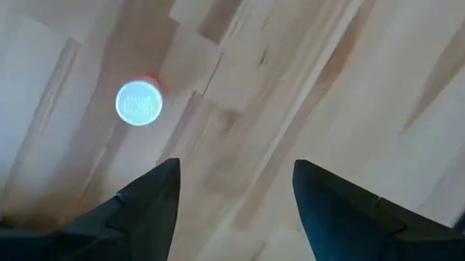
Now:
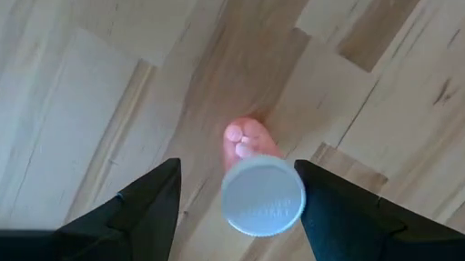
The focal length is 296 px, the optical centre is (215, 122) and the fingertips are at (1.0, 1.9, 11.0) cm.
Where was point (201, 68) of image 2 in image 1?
[110, 44]
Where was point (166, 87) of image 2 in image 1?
[88, 57]
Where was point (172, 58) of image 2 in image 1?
[91, 37]
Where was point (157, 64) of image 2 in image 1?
[81, 41]
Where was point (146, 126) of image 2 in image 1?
[74, 84]
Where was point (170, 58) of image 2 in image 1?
[90, 36]
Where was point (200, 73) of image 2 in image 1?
[110, 47]
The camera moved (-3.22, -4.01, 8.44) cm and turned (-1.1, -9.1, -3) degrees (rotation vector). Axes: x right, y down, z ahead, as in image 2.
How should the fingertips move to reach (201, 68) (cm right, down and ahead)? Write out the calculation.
In image 1: (110, 44)
Lens distortion: small
Without the rotation = (110, 44) rotated by (1.1, 9.1, 3) degrees = (164, 37)
Disparity in x = 164 - 201 = -37 px
Pixels from centre = 164 - 215 = -51 px
Depth = (focal length · move right - pixels from centre · move ahead) / disparity = (296 · (-3.22) - (-51) · 8.44) / (-37) = (-953.12 - (-430.44)) / (-37) = -522.68 / (-37) = 14.1 cm
Right of the camera = (x - centre x) · depth / focal length = (201 - 215) · 14.1 / 296 = -0.7 cm
Down from the camera = (y - centre y) · depth / focal length = (68 - 122) · 14.1 / 296 = -2.6 cm
Offset = (right, down, depth) - fingertips = (-0.7, -2.6, 14.1) - (1.0, 1.9, 11.0) = (-1.7, -4.5, 3.1) cm
Between the fingers? no
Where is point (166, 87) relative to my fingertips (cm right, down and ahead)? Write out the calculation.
In image 1: (88, 57)
Lens distortion: small
Without the rotation = (88, 57) rotated by (1.1, 9.1, 3) degrees = (144, 49)
Disparity in y = 49 - 87 = -38 px
Pixels from centre = 49 - 122 = -73 px
Depth = (focal length · move down - pixels from centre · move ahead) / disparity = (296 · (-4.01) - (-73) · 8.44) / (-38) = (-1186.96 - (-616.12)) / (-38) = -570.84 / (-38) = 15.0 cm
Right of the camera = (x - centre x) · depth / focal length = (166 - 215) · 15.0 / 296 = -2.5 cm
Down from the camera = (y - centre y) · depth / focal length = (87 - 122) · 15.0 / 296 = -1.8 cm
Offset = (right, down, depth) - fingertips = (-2.5, -1.8, 15.0) - (1.0, 1.9, 11.0) = (-3.5, -3.7, 4.0) cm
Between the fingers? no
